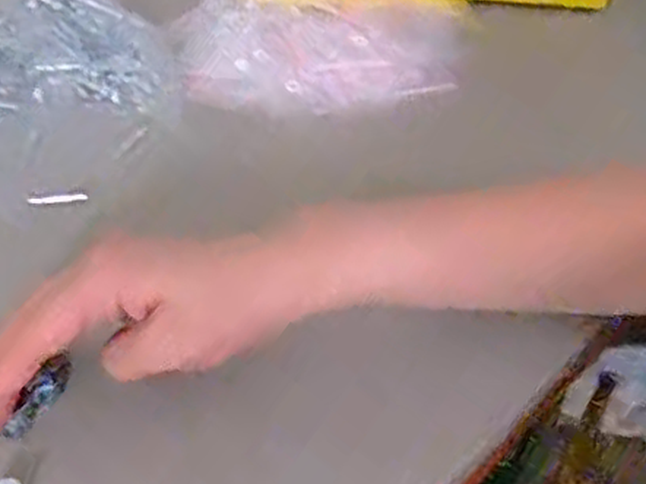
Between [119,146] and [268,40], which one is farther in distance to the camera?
[268,40]

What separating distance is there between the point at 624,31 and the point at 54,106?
46.4 cm

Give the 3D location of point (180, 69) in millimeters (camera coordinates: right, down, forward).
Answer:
(-100, -121, 573)

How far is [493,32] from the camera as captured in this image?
678 millimetres

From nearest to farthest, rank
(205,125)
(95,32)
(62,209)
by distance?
(62,209) → (205,125) → (95,32)

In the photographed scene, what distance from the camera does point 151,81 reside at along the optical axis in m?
0.569

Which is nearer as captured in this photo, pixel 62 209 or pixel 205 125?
pixel 62 209

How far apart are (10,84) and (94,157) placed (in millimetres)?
100

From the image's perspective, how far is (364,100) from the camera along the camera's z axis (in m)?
0.563

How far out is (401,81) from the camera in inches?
22.55

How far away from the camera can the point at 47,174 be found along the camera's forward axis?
1.646 ft

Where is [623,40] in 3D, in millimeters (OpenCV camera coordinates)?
(252, -170, 705)

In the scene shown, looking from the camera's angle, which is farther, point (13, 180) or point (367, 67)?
point (367, 67)

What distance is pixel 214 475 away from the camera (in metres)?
0.385

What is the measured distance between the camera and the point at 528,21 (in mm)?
679

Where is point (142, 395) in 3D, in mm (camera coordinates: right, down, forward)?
(-85, 72, 383)

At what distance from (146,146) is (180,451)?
21.9 cm

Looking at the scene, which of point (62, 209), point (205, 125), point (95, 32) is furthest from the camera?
point (95, 32)

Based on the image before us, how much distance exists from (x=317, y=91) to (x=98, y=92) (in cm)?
15.1

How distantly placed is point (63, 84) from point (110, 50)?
4.5cm

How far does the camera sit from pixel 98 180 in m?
0.498

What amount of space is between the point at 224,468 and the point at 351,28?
0.333m

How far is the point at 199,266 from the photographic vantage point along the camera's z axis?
0.420 meters
